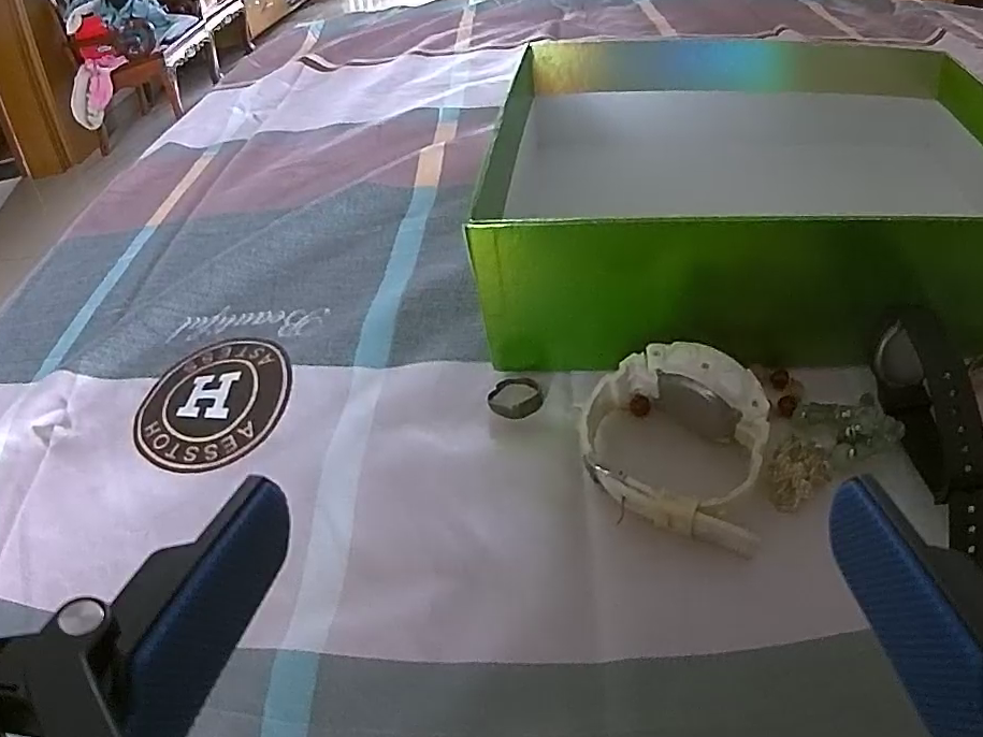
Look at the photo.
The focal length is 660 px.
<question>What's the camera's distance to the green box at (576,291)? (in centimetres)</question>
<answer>About 23.9 centimetres</answer>
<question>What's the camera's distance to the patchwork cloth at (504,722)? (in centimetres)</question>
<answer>About 16.0 centimetres</answer>
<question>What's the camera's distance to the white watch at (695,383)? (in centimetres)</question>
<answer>About 21.6 centimetres</answer>
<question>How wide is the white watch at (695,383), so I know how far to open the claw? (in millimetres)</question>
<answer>About 67 millimetres</answer>
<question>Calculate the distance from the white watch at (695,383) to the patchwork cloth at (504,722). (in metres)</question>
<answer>About 0.124 metres</answer>
